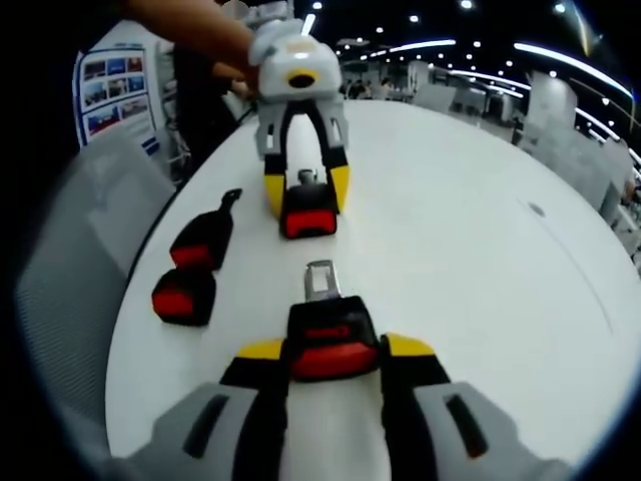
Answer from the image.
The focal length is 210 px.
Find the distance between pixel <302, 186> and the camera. About 0.218m.
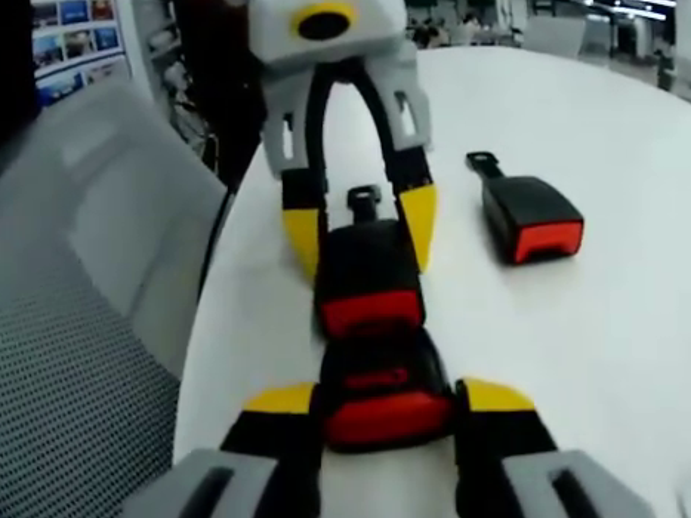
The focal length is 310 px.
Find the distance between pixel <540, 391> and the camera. About 0.107m.
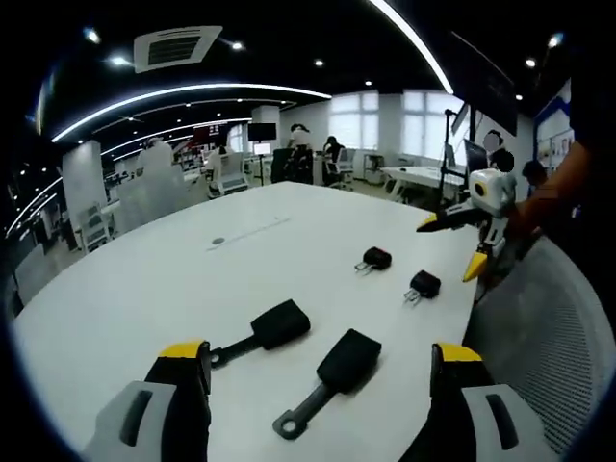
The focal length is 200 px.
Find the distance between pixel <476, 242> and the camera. About 0.494m.
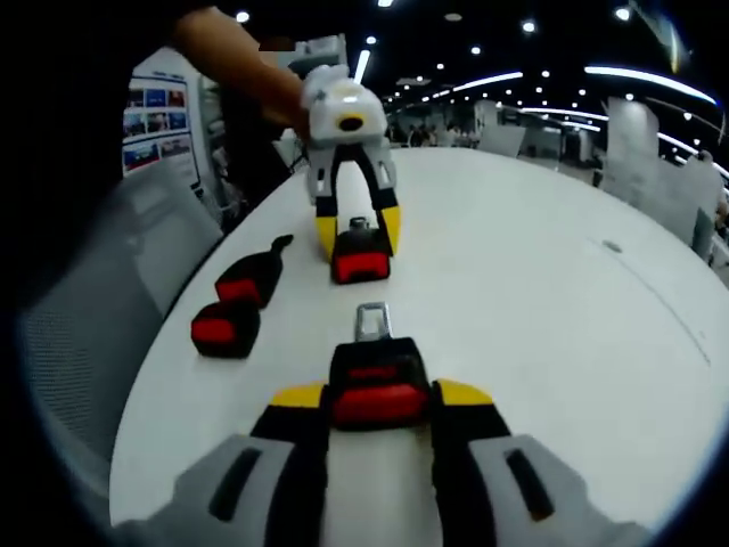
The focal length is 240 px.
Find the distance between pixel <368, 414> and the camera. About 0.096m.
